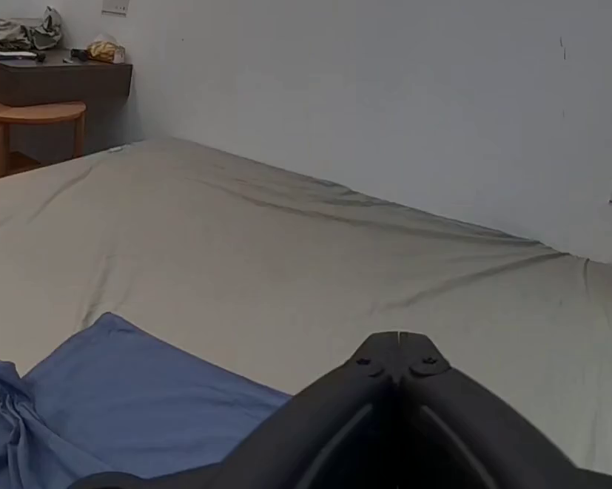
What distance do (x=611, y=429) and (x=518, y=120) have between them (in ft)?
3.140

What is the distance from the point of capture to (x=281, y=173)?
1.455 metres

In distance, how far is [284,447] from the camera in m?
0.072

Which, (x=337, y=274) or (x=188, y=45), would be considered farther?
(x=188, y=45)

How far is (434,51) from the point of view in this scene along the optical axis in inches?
45.81

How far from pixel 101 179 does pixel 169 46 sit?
71.1 cm

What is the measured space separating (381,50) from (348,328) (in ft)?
3.001

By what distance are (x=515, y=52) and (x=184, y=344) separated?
1.182 m

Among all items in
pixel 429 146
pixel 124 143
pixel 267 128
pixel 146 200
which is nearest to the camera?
pixel 146 200

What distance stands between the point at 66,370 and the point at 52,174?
2.479 feet

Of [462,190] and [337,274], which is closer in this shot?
[337,274]

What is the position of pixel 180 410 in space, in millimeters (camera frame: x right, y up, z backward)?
(-172, -222, -532)

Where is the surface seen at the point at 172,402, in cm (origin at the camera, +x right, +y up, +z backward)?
(-18.6, -21.5, -54.1)

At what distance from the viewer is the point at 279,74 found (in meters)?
1.384

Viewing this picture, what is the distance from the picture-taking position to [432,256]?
1.067 meters

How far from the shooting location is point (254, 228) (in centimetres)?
104.7

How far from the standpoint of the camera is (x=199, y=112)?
1562mm

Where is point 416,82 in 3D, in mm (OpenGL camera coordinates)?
(340, 510, -1221)

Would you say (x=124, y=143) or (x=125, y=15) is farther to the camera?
(x=124, y=143)

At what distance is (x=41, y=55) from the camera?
50.92 inches

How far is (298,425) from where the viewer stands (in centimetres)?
7.8

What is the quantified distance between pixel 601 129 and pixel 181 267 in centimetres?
124.7

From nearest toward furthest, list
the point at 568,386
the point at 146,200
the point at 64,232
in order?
the point at 568,386 → the point at 64,232 → the point at 146,200
